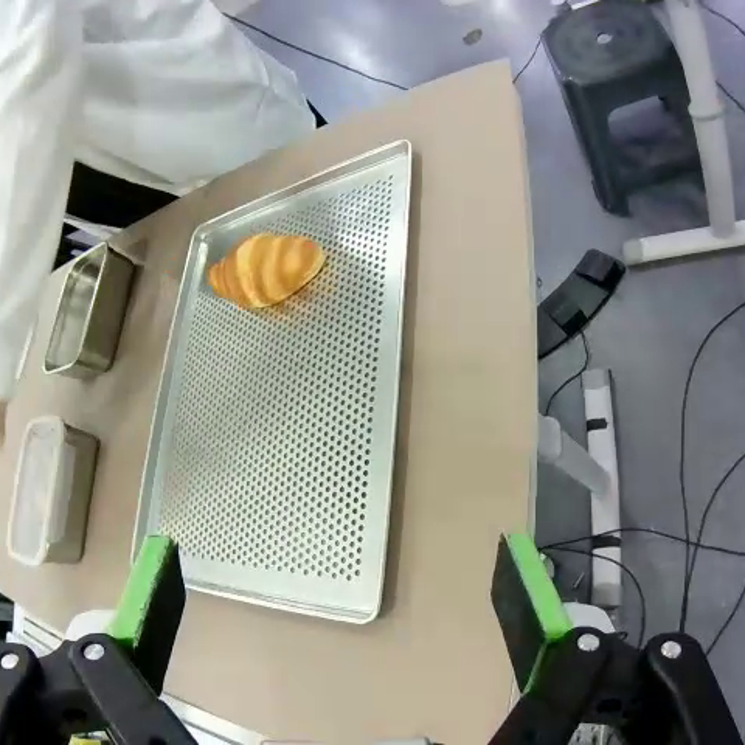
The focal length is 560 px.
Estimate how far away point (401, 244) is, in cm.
45.8
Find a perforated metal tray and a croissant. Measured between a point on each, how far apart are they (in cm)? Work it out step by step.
Perforated metal tray: at (272, 449), depth ~ 47.9 cm
Croissant: at (266, 267), depth ~ 49.6 cm
Gap across the image ~ 16.1 cm
Depth gap = 49.6 - 47.9 = 1.7 cm
Distance = sqrt(gap across the image**2 + depth gap**2) = sqrt(16.1**2 + 1.7**2) = 16.2 cm
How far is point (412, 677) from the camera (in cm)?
34.1
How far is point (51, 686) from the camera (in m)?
0.08
